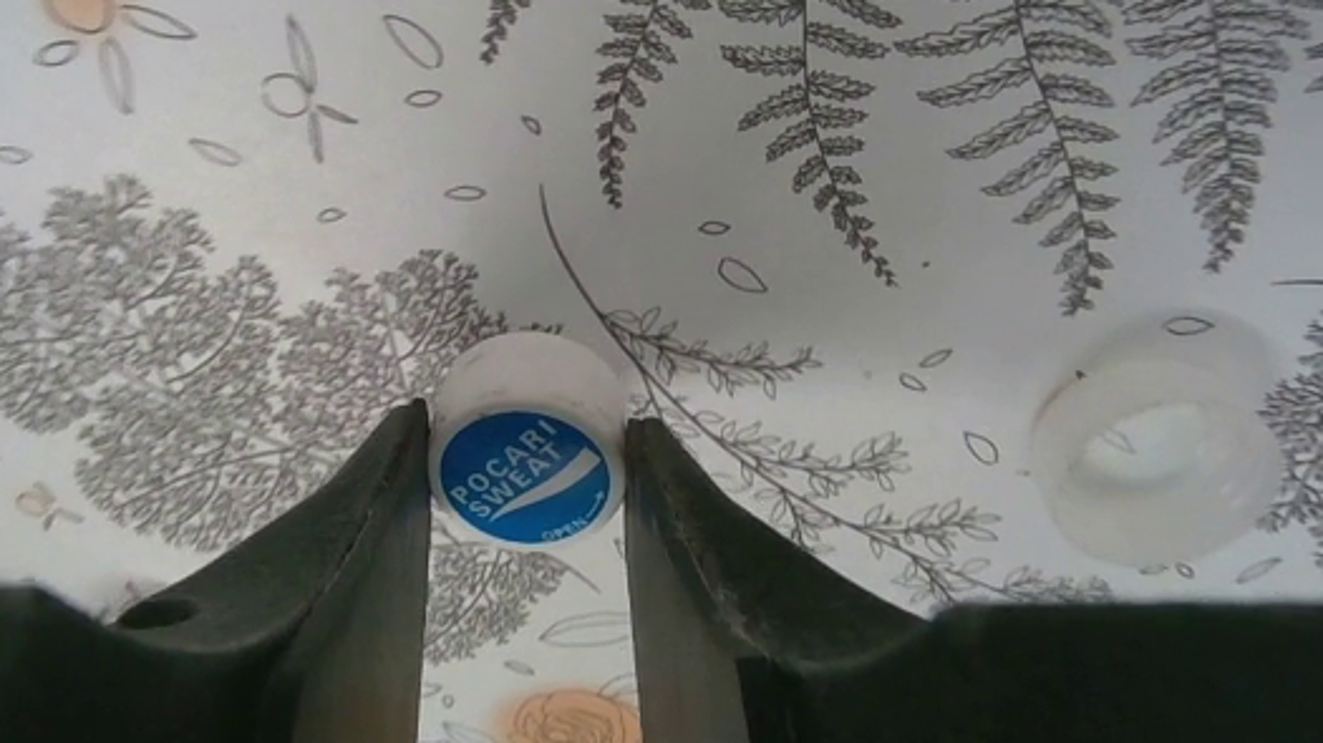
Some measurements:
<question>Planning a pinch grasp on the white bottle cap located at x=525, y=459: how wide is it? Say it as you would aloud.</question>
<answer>one inch</answer>
